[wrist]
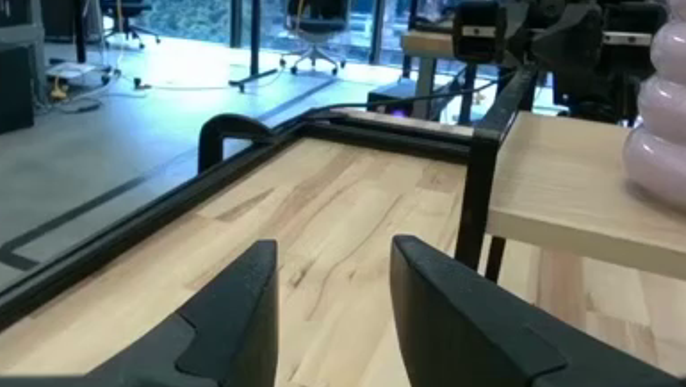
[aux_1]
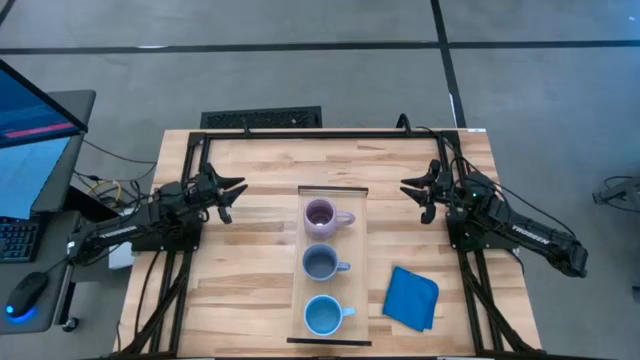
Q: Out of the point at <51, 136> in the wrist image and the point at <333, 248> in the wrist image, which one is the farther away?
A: The point at <51, 136> in the wrist image
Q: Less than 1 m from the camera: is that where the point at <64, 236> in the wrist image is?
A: No
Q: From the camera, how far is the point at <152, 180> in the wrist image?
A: 2.68 m
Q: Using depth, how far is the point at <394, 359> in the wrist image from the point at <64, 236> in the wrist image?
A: 2.04 m
